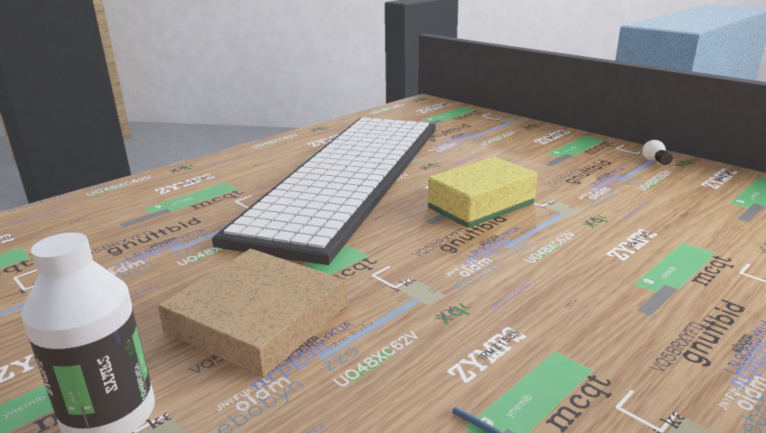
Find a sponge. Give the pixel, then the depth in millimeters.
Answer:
[481, 191], 637 millimeters

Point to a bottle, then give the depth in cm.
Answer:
(86, 340), 34.9 cm

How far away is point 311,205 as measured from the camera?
66.4 cm

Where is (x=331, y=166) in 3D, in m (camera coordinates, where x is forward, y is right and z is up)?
(0.776, -0.067, 0.065)

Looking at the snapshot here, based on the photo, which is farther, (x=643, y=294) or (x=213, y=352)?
(x=643, y=294)

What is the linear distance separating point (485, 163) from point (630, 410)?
1.207 feet

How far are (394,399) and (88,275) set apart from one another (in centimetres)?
21.4

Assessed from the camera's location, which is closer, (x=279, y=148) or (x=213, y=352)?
(x=213, y=352)

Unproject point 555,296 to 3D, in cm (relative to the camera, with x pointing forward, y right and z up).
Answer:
(52.4, 15.2, -7.1)

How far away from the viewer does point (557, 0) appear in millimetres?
3209

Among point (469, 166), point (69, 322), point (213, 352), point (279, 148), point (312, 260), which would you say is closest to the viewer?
point (69, 322)

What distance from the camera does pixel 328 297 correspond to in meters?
0.488

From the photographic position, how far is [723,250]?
592 mm

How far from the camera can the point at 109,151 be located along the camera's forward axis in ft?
8.959

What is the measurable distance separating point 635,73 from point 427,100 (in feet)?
1.259

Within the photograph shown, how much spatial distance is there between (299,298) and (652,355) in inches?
10.89

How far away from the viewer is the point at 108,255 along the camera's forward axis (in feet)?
1.981

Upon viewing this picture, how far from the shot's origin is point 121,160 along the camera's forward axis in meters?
2.782

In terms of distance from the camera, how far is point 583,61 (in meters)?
0.900
